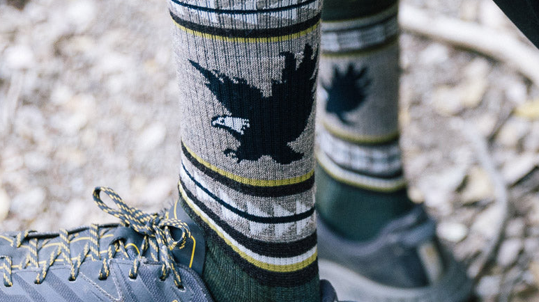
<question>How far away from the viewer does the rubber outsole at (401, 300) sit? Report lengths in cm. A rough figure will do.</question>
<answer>91 centimeters from the camera.</answer>
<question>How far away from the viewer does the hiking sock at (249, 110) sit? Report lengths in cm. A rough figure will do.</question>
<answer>63 centimeters from the camera.</answer>
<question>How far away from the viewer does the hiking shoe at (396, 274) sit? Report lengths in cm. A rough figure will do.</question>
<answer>91 centimeters from the camera.</answer>
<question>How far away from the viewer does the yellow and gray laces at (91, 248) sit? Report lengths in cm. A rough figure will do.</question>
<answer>69 centimeters from the camera.</answer>
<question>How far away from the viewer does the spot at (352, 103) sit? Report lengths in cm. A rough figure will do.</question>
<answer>87 centimeters from the camera.</answer>
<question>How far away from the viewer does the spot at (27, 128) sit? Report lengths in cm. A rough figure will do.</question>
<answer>118 centimeters from the camera.</answer>
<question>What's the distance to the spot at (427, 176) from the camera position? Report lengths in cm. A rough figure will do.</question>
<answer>About 109 centimeters from the camera.</answer>
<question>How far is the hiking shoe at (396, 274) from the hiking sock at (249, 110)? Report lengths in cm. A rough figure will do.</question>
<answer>Approximately 33 centimeters.</answer>
